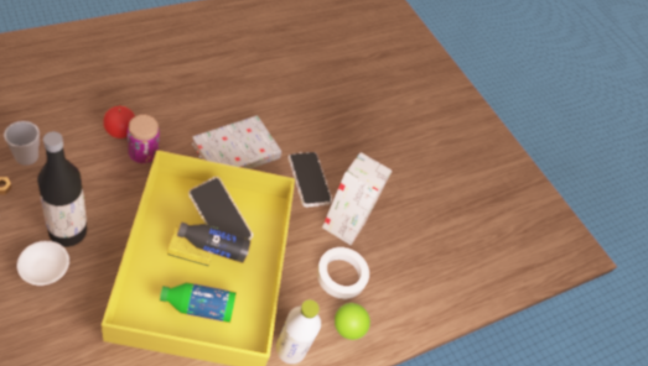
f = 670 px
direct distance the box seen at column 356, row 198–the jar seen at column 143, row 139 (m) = 0.5
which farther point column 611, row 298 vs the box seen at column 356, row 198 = point column 611, row 298
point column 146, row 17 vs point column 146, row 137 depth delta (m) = 0.3
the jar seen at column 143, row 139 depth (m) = 1.4
